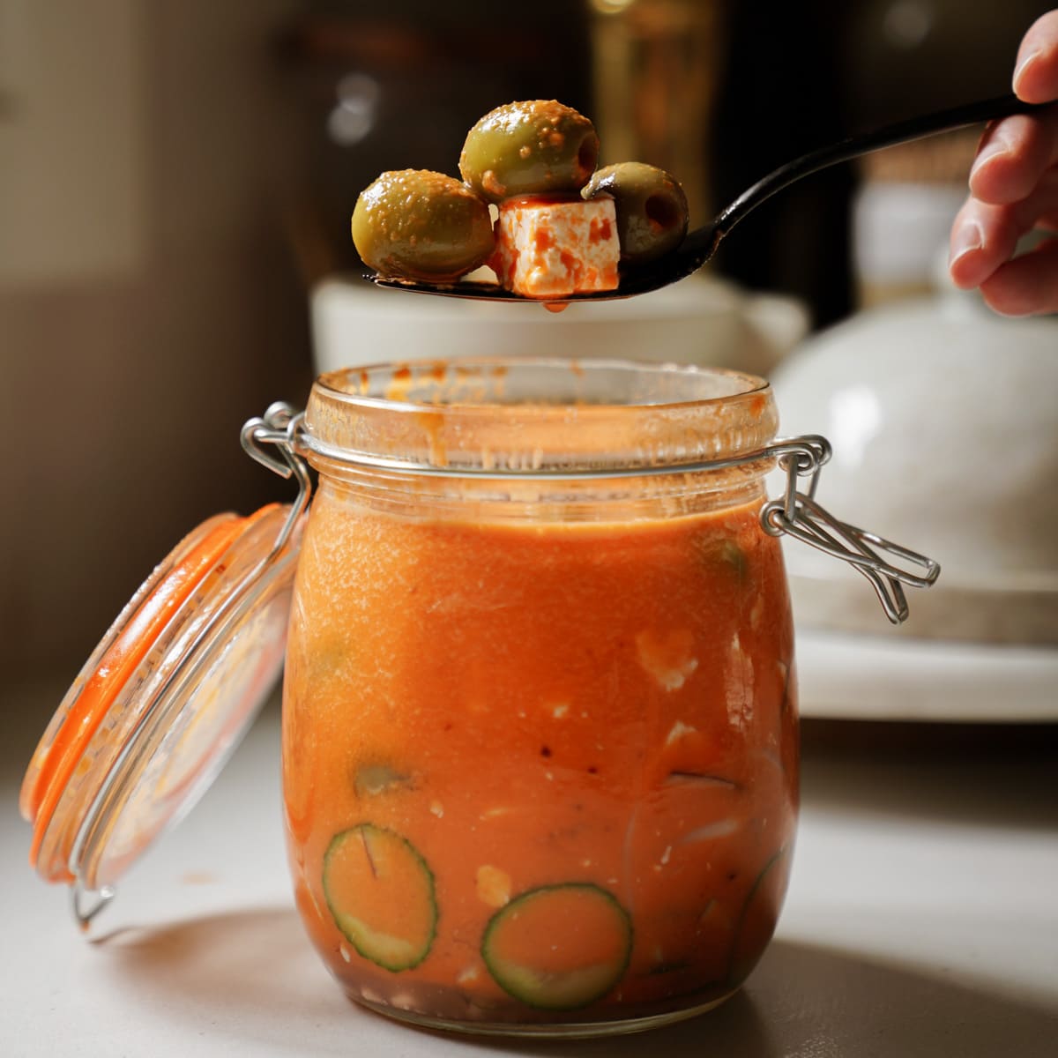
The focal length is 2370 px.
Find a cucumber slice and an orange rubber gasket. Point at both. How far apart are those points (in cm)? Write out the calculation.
Cucumber slice: pixel (381, 895), depth ~ 48.7 cm
Orange rubber gasket: pixel (121, 673), depth ~ 50.5 cm
Difference in the image plane ~ 7.2 cm
Depth difference = 50.5 - 48.7 = 1.8 cm
Straight-line distance = sqrt(difference in the image plane**2 + depth difference**2) = sqrt(7.2**2 + 1.8**2) = 7.4 cm
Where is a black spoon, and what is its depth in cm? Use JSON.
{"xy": [747, 201], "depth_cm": 52.6}
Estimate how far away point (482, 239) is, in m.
0.50
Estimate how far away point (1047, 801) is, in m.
0.65
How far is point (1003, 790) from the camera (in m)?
0.66
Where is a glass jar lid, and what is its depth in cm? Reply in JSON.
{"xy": [162, 700], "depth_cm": 50.1}
